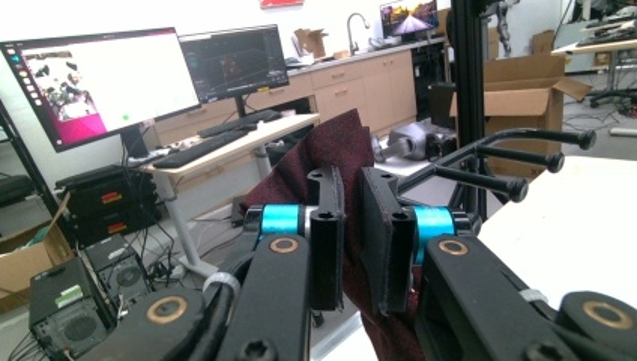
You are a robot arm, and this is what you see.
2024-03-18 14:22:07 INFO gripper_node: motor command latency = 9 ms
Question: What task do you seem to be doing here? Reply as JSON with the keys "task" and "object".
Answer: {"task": "gripping or handling fabric", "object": "dark red cloth"}

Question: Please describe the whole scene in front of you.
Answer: I'm looking past two black gripper jaws, with a piece of dark red fabric at them, in a cluttered lab or workshop. On the left are a desk with monitors and computer cases on the floor, and along the back wall are light wood cabinets with a sink tap. On the right there are a white tabletop, a black rack with prongs and an open cardboard box.

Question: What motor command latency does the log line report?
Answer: 9 ms

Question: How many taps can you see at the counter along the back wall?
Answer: One

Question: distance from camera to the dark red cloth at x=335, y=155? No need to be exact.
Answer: Approximately 13 cm

